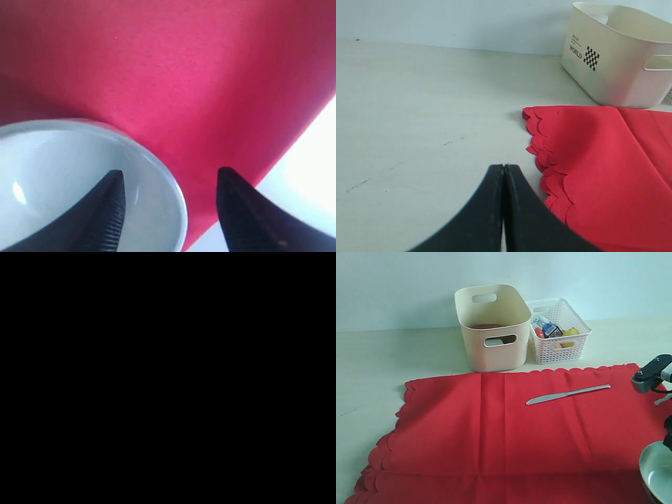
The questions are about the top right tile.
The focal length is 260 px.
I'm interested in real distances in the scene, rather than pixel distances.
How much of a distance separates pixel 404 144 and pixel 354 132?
76mm

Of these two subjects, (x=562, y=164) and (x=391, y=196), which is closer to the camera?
(x=391, y=196)

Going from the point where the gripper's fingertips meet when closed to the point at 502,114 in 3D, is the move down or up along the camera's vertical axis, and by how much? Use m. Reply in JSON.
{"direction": "up", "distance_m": 0.031}

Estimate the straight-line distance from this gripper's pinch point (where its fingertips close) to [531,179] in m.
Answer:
0.22

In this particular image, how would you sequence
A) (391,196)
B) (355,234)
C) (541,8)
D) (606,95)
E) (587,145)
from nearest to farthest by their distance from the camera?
(355,234), (391,196), (587,145), (606,95), (541,8)

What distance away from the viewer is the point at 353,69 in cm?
51.2

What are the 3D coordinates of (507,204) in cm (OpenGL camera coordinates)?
(0.2, -3.2, -9.3)

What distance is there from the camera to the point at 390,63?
54.8 centimetres

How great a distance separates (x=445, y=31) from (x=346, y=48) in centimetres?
22.2

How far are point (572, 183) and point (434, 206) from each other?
16.8cm

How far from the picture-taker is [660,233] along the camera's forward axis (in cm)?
28.7

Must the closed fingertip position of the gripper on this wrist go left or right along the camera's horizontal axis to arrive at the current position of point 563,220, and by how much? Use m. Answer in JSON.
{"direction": "right", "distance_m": 0.064}

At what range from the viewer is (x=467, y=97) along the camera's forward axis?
477mm

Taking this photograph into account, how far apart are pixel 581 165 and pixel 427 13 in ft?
1.57

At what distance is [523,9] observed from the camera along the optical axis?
1.984 feet

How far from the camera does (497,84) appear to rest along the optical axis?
528mm

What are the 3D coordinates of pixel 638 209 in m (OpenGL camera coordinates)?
(0.160, -0.112, -0.308)

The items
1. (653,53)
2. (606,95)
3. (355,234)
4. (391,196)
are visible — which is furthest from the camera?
(606,95)

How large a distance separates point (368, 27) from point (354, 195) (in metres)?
0.45

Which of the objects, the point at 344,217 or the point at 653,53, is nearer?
the point at 344,217

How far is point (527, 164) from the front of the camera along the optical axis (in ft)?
1.17

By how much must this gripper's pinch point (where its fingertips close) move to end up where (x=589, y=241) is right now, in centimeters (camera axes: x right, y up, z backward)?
(8.8, -10.0, -15.2)

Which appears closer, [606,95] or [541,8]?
[606,95]

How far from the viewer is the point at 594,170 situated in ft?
1.13

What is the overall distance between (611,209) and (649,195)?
0.06 meters

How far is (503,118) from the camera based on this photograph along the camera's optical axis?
17.18 inches

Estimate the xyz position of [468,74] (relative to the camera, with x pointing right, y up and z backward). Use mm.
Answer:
(-72, 85, -550)
